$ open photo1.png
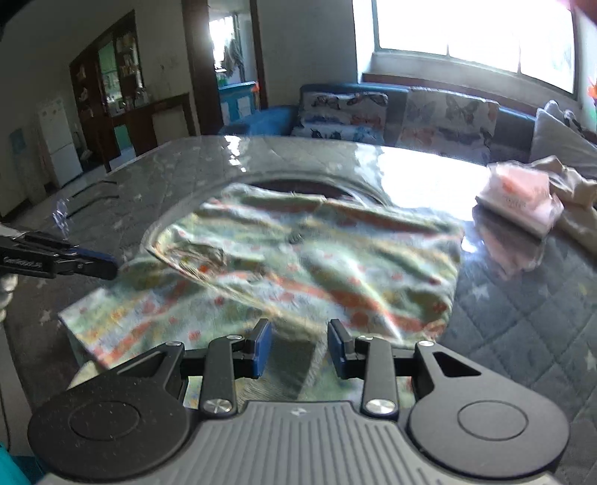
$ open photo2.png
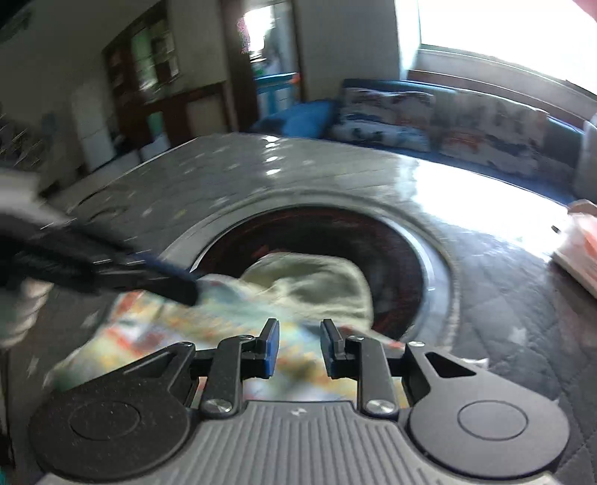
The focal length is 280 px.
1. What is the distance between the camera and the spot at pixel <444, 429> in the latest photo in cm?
4.2 centimeters
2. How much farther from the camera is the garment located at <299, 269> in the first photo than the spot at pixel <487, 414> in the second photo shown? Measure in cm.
21.2 centimeters
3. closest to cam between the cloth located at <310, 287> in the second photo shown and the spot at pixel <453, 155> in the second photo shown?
the cloth located at <310, 287> in the second photo shown
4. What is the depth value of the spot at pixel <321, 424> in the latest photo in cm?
5.0 centimeters
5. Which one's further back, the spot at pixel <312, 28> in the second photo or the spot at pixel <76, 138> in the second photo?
the spot at pixel <76, 138> in the second photo
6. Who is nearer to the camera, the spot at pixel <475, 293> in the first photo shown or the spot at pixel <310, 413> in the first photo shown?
the spot at pixel <310, 413> in the first photo shown
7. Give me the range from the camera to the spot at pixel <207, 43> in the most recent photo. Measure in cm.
207.1 centimeters
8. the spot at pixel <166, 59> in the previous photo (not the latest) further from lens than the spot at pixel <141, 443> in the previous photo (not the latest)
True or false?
true
